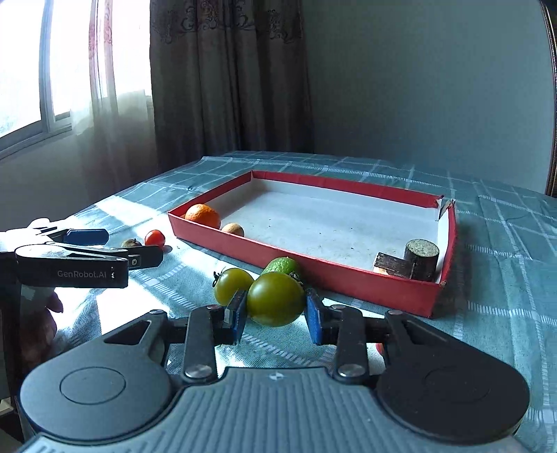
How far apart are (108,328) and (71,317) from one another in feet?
0.17

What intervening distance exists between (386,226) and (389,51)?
1041 millimetres

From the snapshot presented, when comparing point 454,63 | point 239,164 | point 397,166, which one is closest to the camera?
point 397,166

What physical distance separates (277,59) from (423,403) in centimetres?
137.3

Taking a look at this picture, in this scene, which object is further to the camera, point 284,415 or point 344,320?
point 344,320

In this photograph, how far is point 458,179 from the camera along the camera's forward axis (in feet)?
1.50

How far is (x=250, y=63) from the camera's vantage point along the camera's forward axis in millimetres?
959

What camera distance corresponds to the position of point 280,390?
0.166 feet

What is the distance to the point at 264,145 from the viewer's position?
3.773 feet

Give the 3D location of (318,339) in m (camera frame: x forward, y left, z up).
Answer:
(0.094, -0.017, -0.042)

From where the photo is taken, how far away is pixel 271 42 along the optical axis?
1.03m

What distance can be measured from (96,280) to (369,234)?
0.898 ft

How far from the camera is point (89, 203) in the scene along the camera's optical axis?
0.79 m

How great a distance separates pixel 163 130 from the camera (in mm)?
873

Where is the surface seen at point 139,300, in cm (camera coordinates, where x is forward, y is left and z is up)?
(21.3, 12.6, -6.4)

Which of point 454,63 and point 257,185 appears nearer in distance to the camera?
point 257,185

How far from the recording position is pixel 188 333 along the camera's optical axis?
7.5cm

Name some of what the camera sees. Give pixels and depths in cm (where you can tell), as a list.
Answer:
- green tomato (277, 299): 12.1 cm
- green avocado-like fruit (283, 266)
- red box (313, 268): 21.0 cm
- small red fruit (379, 348)
